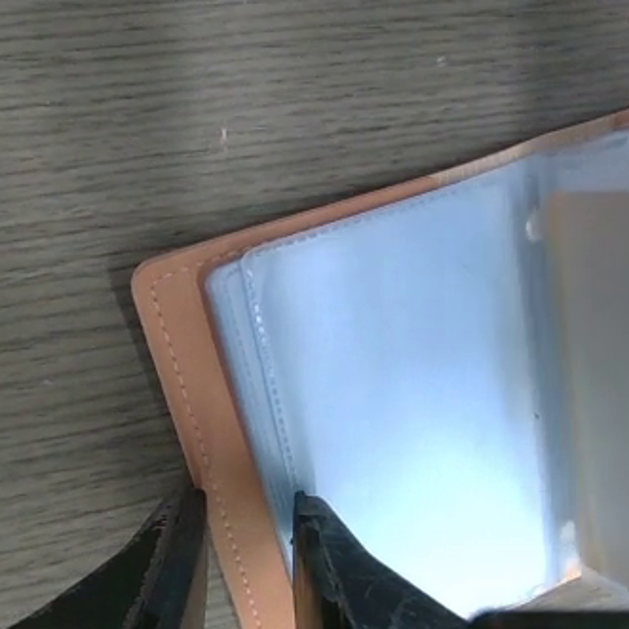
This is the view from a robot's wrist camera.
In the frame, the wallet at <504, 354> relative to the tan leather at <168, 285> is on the right.
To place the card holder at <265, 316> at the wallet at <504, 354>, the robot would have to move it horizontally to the right in the image.
